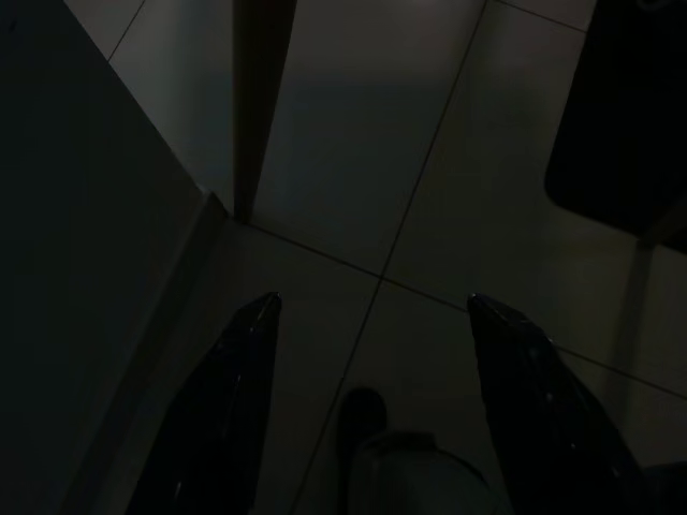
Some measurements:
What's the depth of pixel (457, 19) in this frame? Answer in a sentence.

The range from the camera to pixel (457, 19) is 32.4 in.

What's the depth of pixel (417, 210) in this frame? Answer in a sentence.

The range from the camera to pixel (417, 210) is 28.6 in.

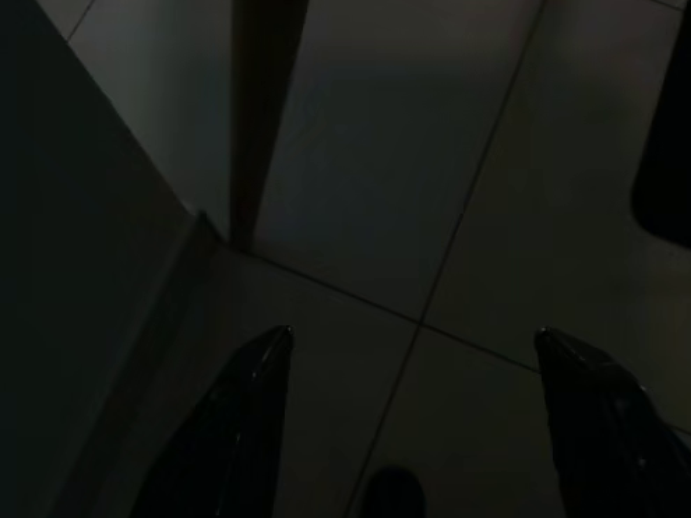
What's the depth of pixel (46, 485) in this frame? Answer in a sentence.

The range from the camera to pixel (46, 485) is 21.5 in.

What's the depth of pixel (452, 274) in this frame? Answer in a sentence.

The range from the camera to pixel (452, 274) is 27.9 in.

